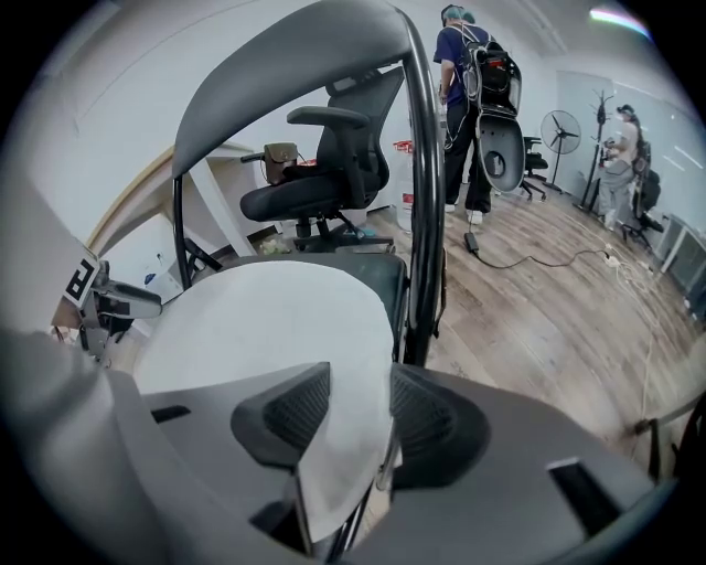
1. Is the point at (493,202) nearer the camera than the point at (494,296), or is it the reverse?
point at (494,296)
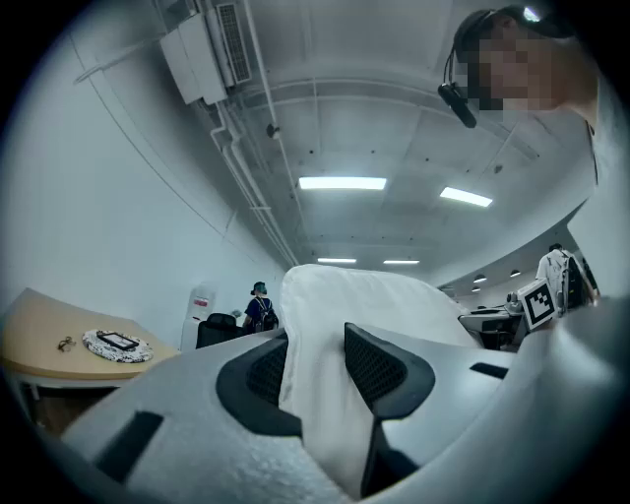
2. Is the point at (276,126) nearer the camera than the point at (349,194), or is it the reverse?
point at (276,126)
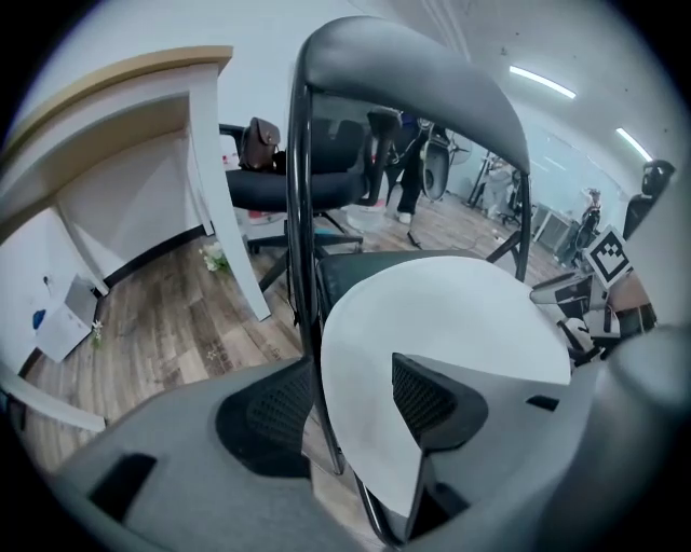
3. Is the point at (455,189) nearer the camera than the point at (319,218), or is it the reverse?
point at (319,218)
